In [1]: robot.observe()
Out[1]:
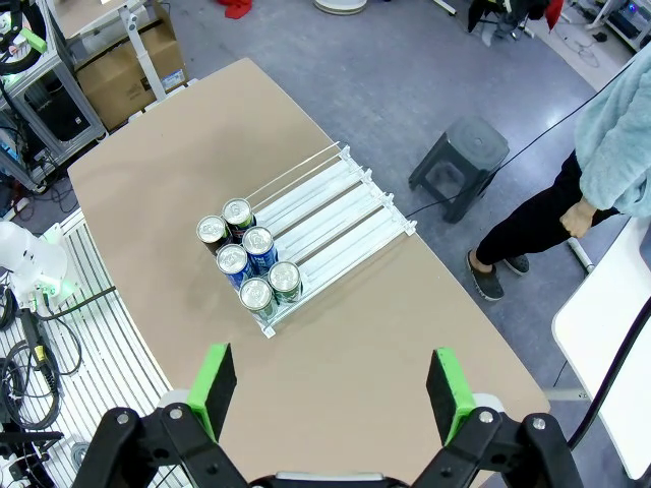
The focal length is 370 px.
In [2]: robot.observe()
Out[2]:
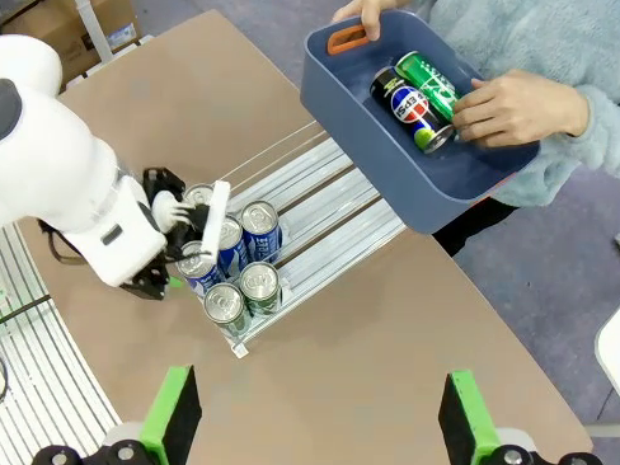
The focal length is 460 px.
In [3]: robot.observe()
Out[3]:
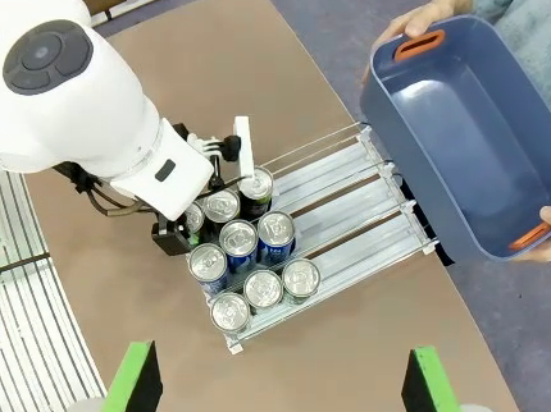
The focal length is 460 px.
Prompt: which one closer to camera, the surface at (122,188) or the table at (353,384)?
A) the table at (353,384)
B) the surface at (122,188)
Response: B

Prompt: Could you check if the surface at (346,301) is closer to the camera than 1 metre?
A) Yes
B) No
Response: A

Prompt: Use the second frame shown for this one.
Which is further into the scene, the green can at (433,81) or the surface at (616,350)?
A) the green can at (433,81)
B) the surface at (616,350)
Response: B

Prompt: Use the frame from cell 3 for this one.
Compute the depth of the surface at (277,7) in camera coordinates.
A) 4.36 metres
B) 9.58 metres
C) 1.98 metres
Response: C

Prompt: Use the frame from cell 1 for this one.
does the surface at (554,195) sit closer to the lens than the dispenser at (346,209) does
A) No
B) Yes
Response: A

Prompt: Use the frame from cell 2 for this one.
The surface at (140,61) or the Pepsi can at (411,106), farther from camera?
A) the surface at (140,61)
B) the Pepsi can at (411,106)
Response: A

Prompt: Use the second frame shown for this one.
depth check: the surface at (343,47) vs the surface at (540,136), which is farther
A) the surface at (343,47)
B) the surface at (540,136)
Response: A

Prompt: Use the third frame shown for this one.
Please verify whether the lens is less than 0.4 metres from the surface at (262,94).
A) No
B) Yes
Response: A

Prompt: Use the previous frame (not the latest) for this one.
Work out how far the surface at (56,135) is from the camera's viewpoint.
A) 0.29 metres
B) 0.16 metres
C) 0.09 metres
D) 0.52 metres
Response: A

